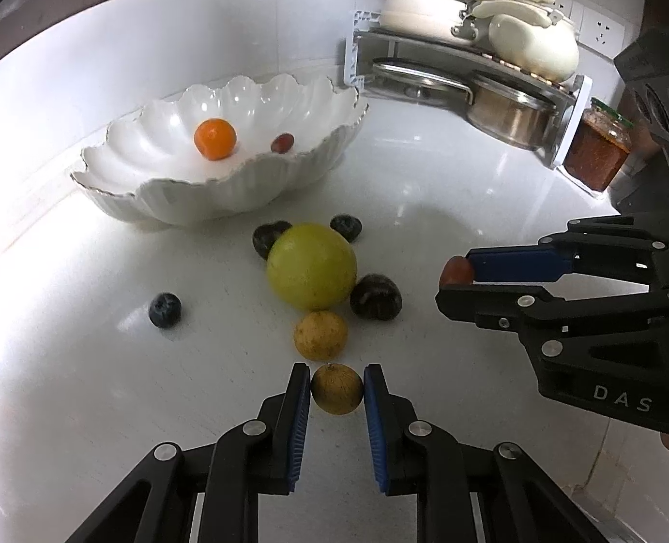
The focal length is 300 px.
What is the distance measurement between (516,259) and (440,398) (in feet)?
0.269

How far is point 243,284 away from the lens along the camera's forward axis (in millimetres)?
186

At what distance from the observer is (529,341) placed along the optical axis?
0.264 ft

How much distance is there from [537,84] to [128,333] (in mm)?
534

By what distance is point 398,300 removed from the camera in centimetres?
16.2

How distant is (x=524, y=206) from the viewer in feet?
0.885

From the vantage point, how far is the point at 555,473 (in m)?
0.104

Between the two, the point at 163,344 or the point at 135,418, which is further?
the point at 163,344

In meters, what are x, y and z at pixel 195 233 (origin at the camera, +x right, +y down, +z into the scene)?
(-0.110, -0.032, 0.218)

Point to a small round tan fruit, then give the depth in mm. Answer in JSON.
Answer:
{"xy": [336, 388], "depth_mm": 111}

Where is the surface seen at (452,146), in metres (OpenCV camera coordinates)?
(0.153, -0.167, 0.347)

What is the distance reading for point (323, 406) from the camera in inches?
4.45

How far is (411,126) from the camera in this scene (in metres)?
0.382

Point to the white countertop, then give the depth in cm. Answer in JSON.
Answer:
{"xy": [461, 201], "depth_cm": 26.0}

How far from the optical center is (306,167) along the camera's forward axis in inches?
7.65

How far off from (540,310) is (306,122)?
311 mm

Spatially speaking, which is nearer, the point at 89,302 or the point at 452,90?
the point at 89,302

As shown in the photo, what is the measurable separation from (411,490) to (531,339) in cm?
6.0

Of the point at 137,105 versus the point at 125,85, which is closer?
the point at 125,85
